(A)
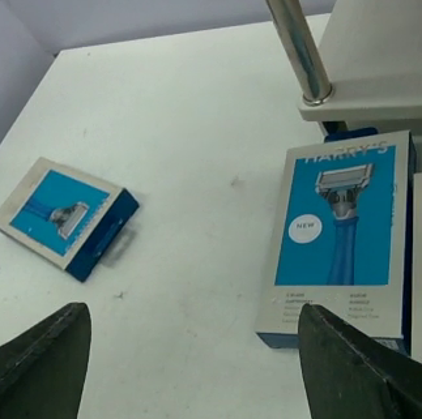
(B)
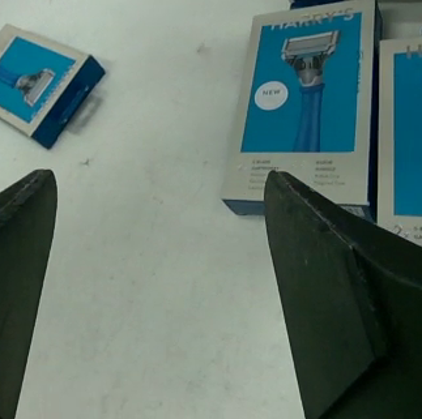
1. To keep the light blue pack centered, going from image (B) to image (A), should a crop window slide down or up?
down
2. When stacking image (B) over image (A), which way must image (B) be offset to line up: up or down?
down
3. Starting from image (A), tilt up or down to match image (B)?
down
